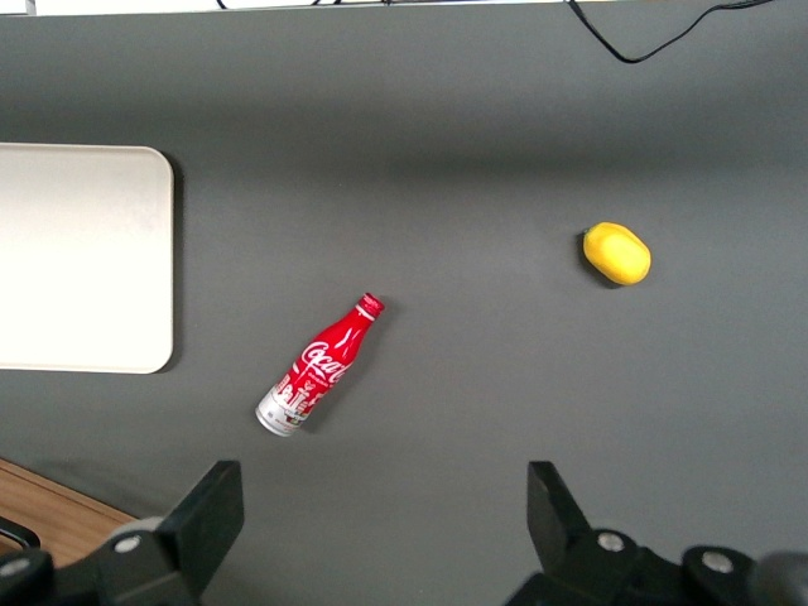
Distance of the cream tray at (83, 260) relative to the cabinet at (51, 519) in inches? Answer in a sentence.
From the cabinet to the cream tray it is 11.8 inches.
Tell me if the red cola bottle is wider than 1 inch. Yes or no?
Yes.
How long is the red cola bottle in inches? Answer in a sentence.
In the real world, the longest dimension of the red cola bottle is about 7.6 inches.
